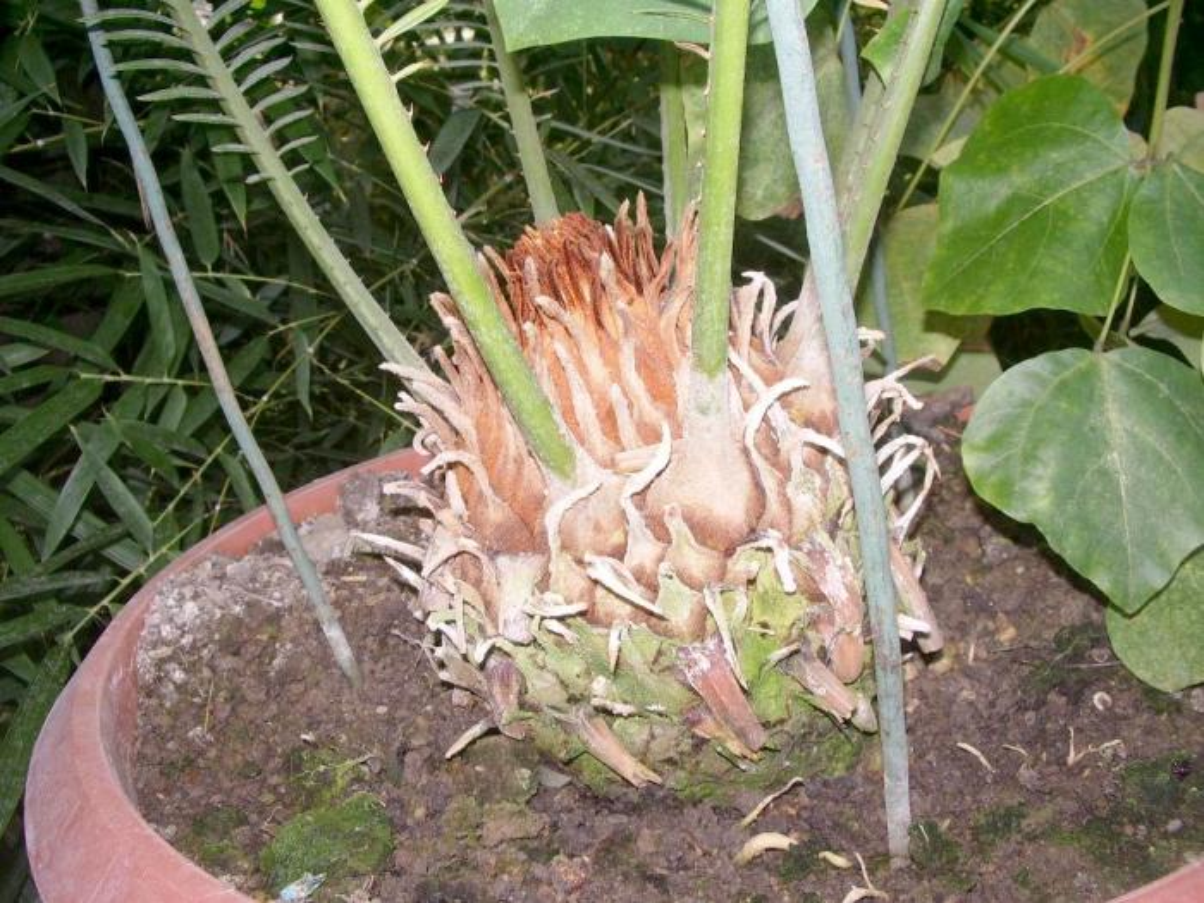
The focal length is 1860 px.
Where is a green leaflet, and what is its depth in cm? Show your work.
Location: (1036, 205)
Edges: (986, 312), (1091, 85)
Span in the image = sqrt((1091 - 986)^2 + (312 - 85)^2) = 250 px
Real span: about 10.2 cm
Distance = focal length * real span / span in the image = 1860 * 10.2 / 250 = 75.9 cm
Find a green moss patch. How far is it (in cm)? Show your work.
Location: (331, 843)
Edges: (260, 864), (391, 824)
Span in the image = sqrt((391 - 260)^2 + (864 - 824)^2) = 137 px
Real span: about 5.2 cm
Distance = focal length * real span / span in the image = 1860 * 5.2 / 137 = 70.6 cm
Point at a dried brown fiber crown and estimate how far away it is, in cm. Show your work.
Location: (649, 522)
Edges: (530, 233), (752, 780)
Span in the image = sqrt((752 - 530)^2 + (780 - 233)^2) = 590 px
Real span: about 21.5 cm
Distance = focal length * real span / span in the image = 1860 * 21.5 / 590 = 67.8 cm
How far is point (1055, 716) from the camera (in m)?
0.750
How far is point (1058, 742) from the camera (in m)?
0.734
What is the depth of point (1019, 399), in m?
0.739
